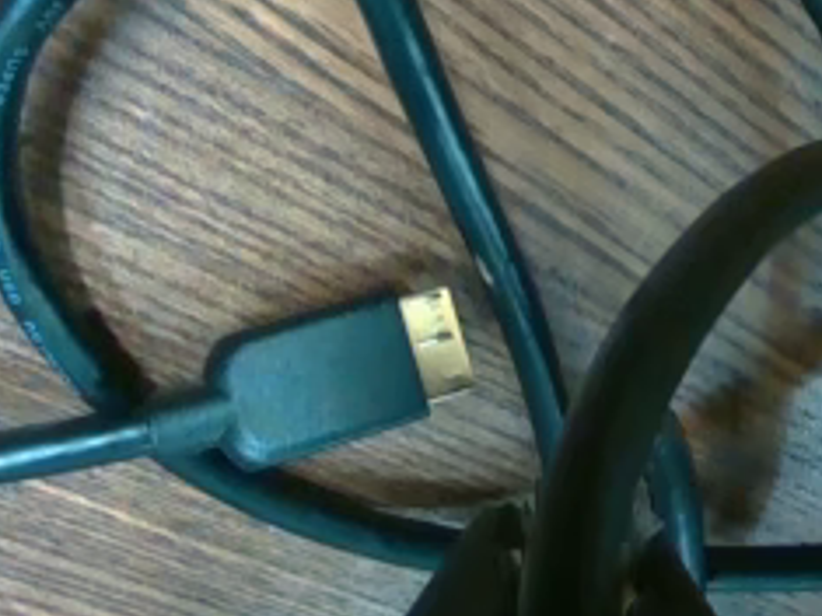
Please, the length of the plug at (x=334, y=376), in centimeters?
2.6
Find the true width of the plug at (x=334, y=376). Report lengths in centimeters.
1.4
